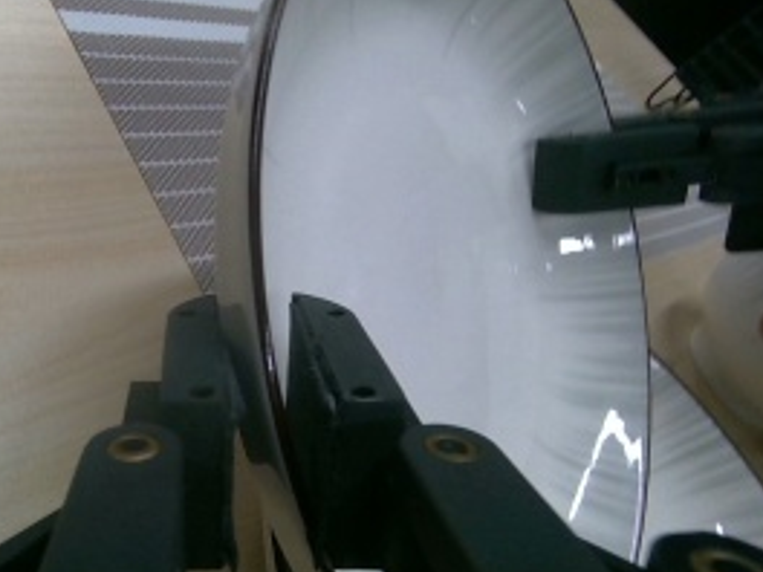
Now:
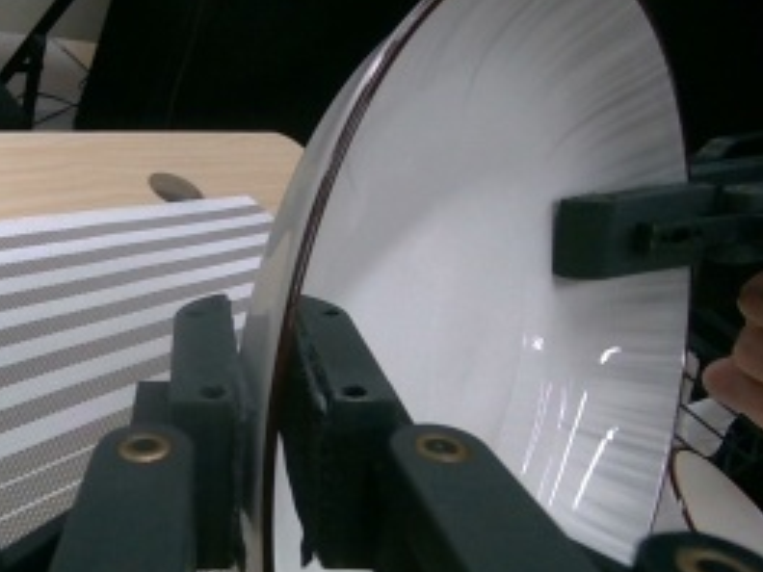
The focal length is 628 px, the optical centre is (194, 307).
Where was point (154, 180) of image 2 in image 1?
out of view
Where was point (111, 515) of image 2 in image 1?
on the gripper
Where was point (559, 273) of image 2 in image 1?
moved
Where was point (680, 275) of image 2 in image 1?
moved
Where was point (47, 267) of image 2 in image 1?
out of view
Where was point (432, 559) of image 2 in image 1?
on the gripper
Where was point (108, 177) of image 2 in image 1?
out of view
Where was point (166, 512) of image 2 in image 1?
on the gripper
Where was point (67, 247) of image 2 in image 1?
out of view
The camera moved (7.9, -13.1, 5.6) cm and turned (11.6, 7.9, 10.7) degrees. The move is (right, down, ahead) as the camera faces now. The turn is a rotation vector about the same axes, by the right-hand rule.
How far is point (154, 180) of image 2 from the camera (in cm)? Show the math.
Match in image 1: out of view, so can't triangulate
Depth by eye ≈ 50.6 cm
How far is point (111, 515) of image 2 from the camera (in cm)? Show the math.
Match in image 1: it moves with the camera, so can't triangulate
Depth by eye ≈ 6.0 cm
